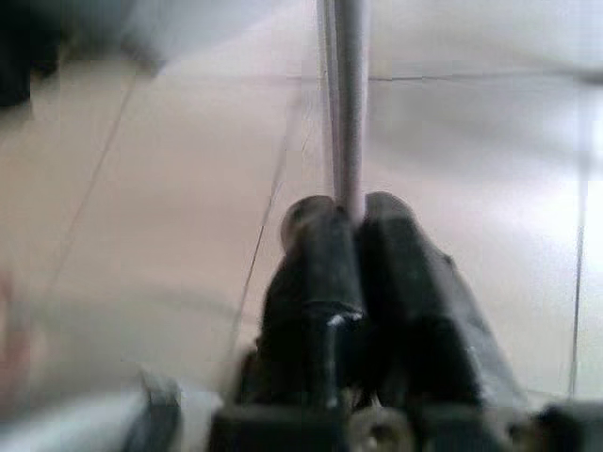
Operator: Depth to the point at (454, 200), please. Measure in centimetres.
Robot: ~63.2 centimetres
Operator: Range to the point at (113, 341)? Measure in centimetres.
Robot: ~79.1 centimetres
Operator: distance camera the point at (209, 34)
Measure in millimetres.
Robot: ~940 millimetres
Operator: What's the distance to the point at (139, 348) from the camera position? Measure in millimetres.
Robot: ~772 millimetres
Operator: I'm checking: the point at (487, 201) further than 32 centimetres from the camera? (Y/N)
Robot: Y
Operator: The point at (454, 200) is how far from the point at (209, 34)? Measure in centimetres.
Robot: ~71.7 centimetres
